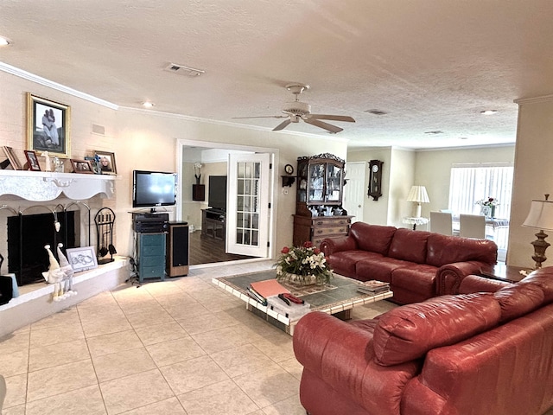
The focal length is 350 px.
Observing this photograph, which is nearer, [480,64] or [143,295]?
[480,64]

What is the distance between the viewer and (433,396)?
1.38m

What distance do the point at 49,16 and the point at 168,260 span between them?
3.43m

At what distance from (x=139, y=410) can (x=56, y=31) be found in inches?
99.8

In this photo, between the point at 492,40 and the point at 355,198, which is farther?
the point at 355,198

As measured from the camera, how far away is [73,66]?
311 cm

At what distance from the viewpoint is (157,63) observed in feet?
9.68

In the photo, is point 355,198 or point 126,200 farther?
point 355,198

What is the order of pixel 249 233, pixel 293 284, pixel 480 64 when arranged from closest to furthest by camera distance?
1. pixel 480 64
2. pixel 293 284
3. pixel 249 233

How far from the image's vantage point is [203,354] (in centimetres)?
280

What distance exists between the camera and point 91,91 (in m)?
3.95

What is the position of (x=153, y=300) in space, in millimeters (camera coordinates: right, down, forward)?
(-1439, 1086, 4062)

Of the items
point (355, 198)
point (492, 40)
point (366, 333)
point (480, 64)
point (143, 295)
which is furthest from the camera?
point (355, 198)

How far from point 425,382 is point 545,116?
366 cm

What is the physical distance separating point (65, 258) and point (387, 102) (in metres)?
4.05

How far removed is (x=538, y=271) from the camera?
2.26 m

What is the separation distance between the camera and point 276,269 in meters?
3.75

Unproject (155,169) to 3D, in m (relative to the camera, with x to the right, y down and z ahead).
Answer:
(-1.77, -0.56, 5.10)

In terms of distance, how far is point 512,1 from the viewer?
6.01 ft

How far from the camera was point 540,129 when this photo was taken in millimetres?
3748

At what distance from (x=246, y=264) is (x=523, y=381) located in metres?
4.63

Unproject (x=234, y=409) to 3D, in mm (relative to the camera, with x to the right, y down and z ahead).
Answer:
(-257, 1238, 2133)

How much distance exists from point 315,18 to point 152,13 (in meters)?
0.98
